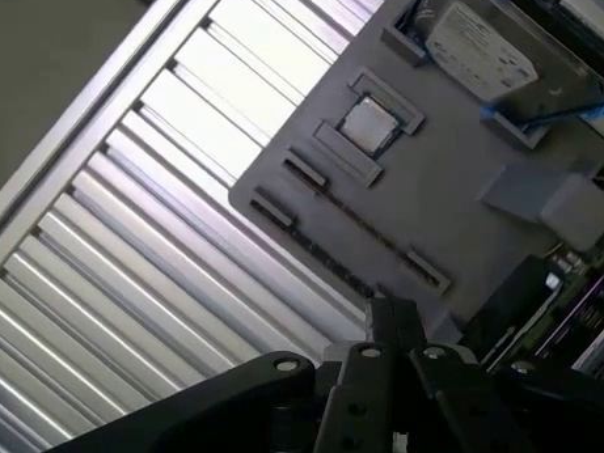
Query: Suppose the square chip near column 366, row 126 stays put and the hard drive gets nudged away from it. Seen from the camera, does the hard drive slide left or right?
Result: Right.
Query: Imagine looking back at the camera from the far side of the scene. Would the hard drive be on your right or left compared to the square chip near column 366, row 126?
Result: Left.
Query: If the picture stays fixed, which way must the frame move to put the gray parts holder near column 460, row 208 in the centre, left or right?
Result: Right.
